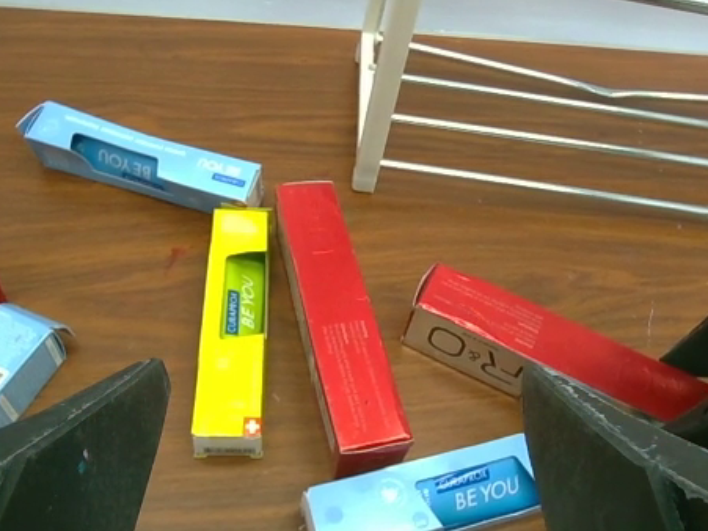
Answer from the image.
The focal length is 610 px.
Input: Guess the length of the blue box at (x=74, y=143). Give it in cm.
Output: The overall length of the blue box at (x=74, y=143) works out to 17.5 centimeters.
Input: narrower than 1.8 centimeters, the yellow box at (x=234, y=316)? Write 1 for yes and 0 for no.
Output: 0
